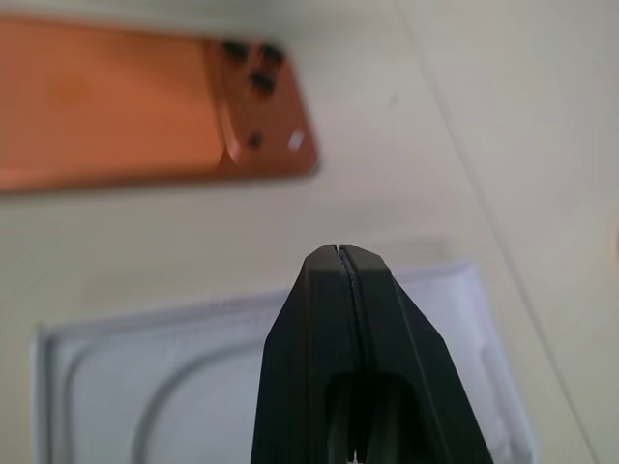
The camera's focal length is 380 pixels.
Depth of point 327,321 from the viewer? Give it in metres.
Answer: 0.065
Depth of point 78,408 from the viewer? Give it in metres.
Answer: 0.128
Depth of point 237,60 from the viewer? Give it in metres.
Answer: 0.186
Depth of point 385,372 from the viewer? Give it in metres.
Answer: 0.057
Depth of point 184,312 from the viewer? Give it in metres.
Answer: 0.151
